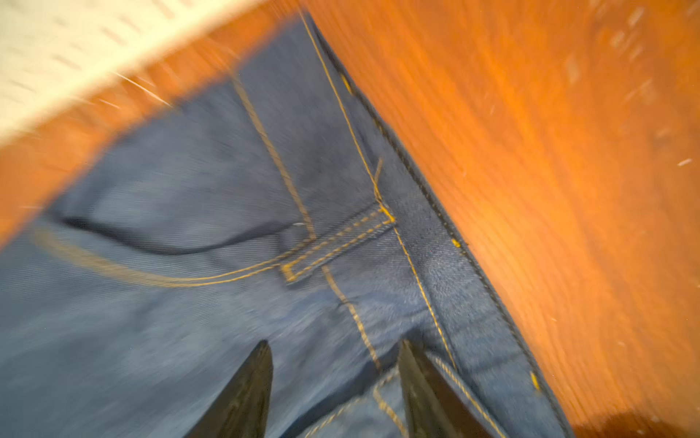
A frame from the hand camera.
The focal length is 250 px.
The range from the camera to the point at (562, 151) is 12.2 cm.
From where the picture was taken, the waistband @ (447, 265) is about 13.0 cm away.
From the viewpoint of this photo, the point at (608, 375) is 13.6 cm away.
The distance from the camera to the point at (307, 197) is 13.2 cm.
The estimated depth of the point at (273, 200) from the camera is 13.5 cm.
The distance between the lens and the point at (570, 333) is 13.4 cm.
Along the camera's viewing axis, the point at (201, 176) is 13.6 cm out.
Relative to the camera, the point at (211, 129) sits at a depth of 13.1 cm.
